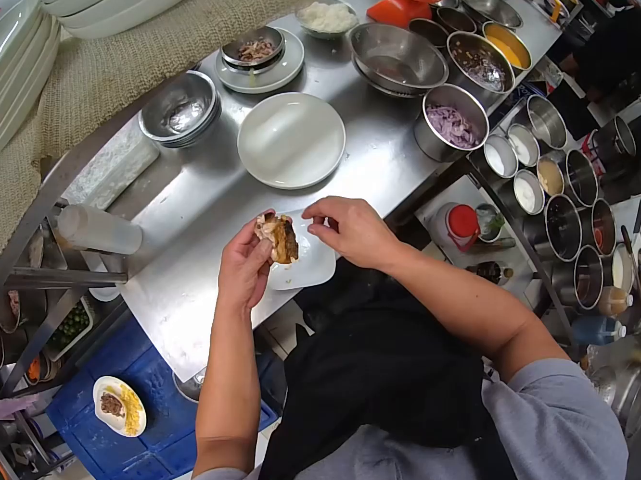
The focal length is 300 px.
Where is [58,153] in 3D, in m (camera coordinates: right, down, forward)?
(-0.246, -0.086, 0.190)

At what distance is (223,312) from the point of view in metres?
0.39

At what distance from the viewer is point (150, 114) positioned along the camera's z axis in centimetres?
52.3

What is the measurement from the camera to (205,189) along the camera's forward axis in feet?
2.03

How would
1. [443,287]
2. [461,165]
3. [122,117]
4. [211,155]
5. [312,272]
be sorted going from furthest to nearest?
[461,165]
[211,155]
[312,272]
[443,287]
[122,117]

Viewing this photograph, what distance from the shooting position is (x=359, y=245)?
1.203 ft

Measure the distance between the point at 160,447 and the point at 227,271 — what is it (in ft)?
3.27

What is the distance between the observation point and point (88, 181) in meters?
0.61

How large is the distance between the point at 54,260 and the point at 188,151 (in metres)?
0.43

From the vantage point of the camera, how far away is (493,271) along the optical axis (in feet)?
3.40

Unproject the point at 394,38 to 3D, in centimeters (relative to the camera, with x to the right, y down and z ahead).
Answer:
(19.4, -48.0, 57.2)

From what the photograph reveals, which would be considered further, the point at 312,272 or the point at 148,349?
the point at 148,349

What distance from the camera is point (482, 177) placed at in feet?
2.27

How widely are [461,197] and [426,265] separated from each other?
3.599 feet

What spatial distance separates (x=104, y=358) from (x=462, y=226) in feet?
4.79

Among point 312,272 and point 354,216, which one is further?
point 312,272

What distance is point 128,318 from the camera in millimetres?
833

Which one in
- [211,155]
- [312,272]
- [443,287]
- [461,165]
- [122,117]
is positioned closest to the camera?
[122,117]

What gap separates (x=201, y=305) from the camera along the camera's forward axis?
0.59 m

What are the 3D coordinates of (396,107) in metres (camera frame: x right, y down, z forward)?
(0.213, -0.354, 0.722)

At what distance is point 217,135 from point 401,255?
51.6 centimetres

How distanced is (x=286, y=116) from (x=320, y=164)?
0.13m

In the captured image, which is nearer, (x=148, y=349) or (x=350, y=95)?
(x=350, y=95)
